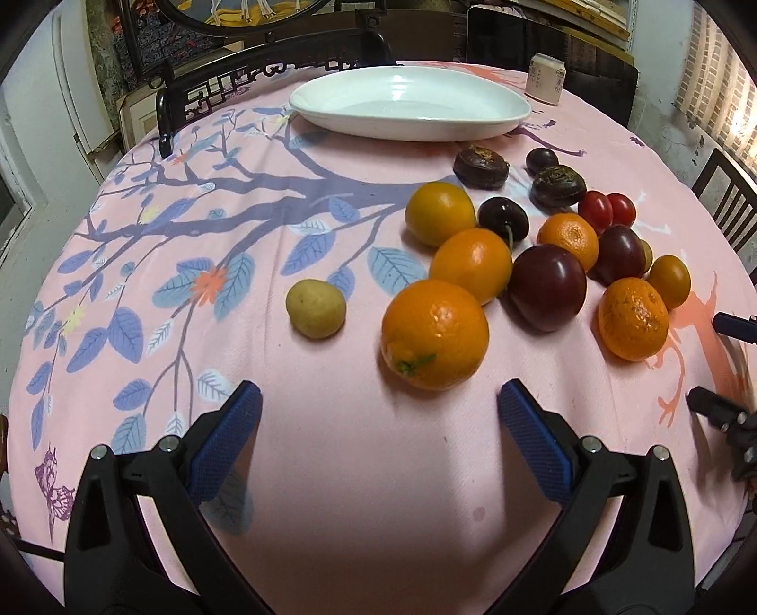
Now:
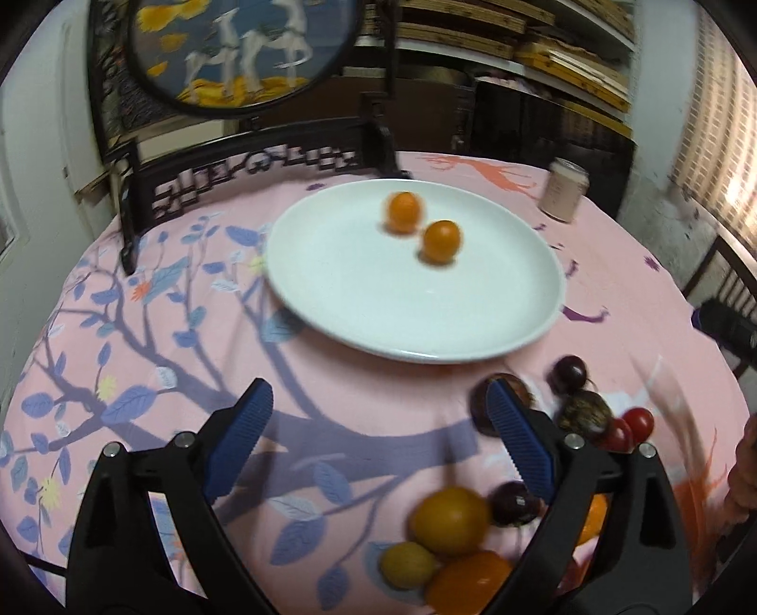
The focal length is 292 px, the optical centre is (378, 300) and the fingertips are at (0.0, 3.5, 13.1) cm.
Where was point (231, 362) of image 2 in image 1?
[263, 164]
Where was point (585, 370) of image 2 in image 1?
[554, 156]
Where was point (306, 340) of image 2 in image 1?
[323, 144]
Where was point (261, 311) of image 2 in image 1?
[287, 136]
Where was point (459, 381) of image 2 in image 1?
[446, 158]
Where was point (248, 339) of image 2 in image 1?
[277, 151]
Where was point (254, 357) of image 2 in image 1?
[281, 158]
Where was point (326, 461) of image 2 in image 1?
[339, 197]
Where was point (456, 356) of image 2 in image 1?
[440, 120]
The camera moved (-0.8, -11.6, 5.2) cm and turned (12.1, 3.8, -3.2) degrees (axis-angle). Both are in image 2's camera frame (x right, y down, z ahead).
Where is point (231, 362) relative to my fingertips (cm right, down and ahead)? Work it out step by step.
In image 1: (263, 164)
Lens distortion: too large to triangulate
Depth ≈ 17.4 cm
Right of the camera ≈ -9.8 cm
Down from the camera ≈ 4.2 cm
Offset = (right, down, depth) - fingertips = (-9.8, 4.2, 17.4) - (0.0, 3.5, 13.1) = (-9.8, 0.7, 4.3) cm
Between the fingers? no
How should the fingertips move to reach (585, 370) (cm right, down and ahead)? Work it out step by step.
In image 1: (554, 156)
Lens distortion: too large to triangulate
Depth ≈ 16.0 cm
Right of the camera ≈ 14.3 cm
Down from the camera ≈ 4.9 cm
Offset = (right, down, depth) - fingertips = (14.3, 4.9, 16.0) - (0.0, 3.5, 13.1) = (14.3, 1.4, 2.9) cm
Between the fingers? no
